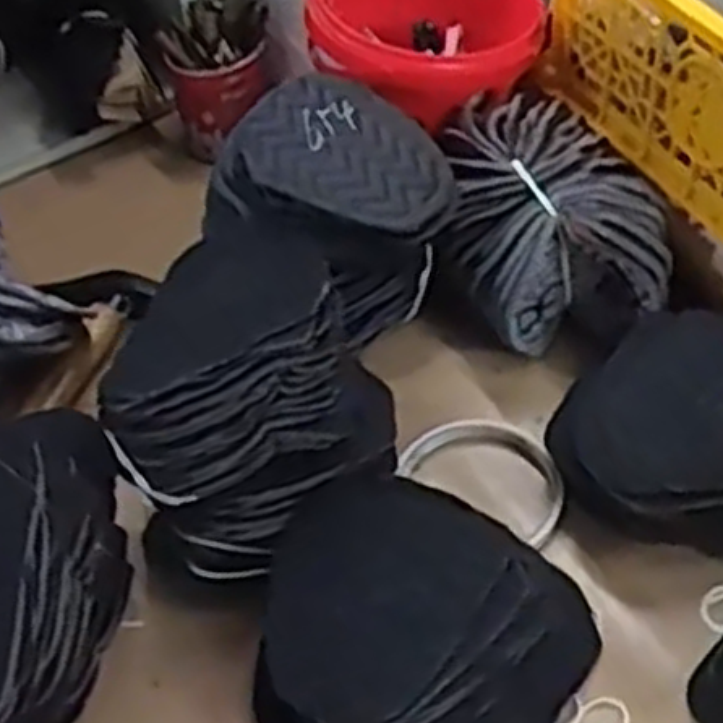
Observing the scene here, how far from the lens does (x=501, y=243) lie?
0.57m

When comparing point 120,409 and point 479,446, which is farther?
point 479,446

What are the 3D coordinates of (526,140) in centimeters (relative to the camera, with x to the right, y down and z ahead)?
(8.2, -11.1, 57.4)

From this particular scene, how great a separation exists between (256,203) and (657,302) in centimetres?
20.6

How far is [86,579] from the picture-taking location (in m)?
0.44

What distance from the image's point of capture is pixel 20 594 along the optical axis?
392 millimetres

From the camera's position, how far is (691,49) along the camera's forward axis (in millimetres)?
543

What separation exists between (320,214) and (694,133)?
7.60 inches

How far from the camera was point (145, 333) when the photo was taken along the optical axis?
460 millimetres

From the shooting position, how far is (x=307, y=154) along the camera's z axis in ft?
1.78

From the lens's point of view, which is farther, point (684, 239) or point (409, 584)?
point (684, 239)

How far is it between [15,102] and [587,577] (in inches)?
17.47

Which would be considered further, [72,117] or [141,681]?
[72,117]

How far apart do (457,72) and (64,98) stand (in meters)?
0.27

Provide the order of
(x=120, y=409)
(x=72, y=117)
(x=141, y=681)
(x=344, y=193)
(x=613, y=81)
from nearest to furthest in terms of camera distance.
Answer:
1. (x=120, y=409)
2. (x=141, y=681)
3. (x=344, y=193)
4. (x=613, y=81)
5. (x=72, y=117)

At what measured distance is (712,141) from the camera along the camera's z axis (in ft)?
1.83

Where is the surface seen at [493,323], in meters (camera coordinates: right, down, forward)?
(0.065, -0.019, 0.560)

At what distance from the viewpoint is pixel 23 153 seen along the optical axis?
677mm

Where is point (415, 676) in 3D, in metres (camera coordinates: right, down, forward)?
(0.021, 0.119, 0.421)

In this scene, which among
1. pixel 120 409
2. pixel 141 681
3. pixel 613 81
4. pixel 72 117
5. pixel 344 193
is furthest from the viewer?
pixel 72 117

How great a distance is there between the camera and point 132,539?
20.71 inches

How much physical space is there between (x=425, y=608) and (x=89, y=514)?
13.6cm

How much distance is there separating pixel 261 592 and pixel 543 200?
237mm
